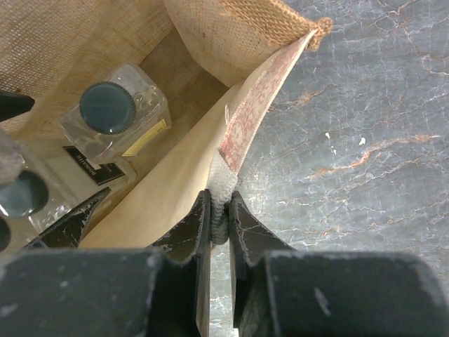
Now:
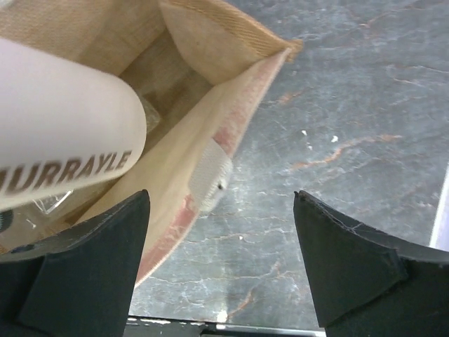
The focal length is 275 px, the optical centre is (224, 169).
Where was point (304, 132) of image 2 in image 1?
[327, 134]
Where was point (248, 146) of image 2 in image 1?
[265, 152]
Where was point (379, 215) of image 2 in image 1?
[416, 225]
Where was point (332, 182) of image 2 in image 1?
[361, 189]
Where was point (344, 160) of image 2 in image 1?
[373, 164]
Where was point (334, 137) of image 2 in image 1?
[362, 139]
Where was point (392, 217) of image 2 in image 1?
[431, 227]
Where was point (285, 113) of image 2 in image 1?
[305, 114]
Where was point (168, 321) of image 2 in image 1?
out of view
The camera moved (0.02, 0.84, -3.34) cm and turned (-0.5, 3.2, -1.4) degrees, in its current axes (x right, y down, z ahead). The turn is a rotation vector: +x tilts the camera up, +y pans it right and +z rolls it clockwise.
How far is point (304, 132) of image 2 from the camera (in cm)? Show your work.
Same point in image 1: (327, 134)
Lens distortion: small
Corrected for the turn = (327, 134) rotated by (0.5, -3.2, 1.4) degrees = (311, 135)
Parallax in x = 311 - 304 = 7 px, too small to triangulate
Depth by eye: about 40.3 cm
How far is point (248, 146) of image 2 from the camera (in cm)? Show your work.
Same point in image 1: (265, 152)
Lens distortion: small
Corrected for the turn = (265, 152) rotated by (0.5, -3.2, 1.4) degrees = (250, 151)
Parallax in y = 151 - 146 = 5 px, too small to triangulate
Depth by eye: about 40.3 cm
